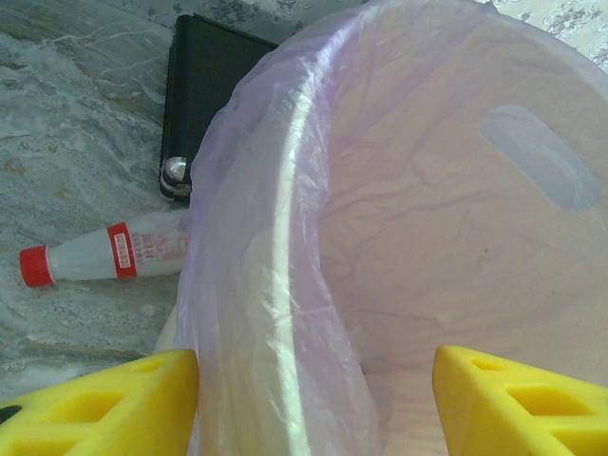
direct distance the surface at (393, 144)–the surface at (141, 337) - 25.6 centimetres.
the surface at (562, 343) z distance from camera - 24.3 centimetres.
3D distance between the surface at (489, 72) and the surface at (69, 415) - 21.0 centimetres.
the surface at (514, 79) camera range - 18.8 centimetres.
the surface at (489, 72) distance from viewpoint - 18.4 centimetres.
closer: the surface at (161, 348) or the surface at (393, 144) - The surface at (393, 144).
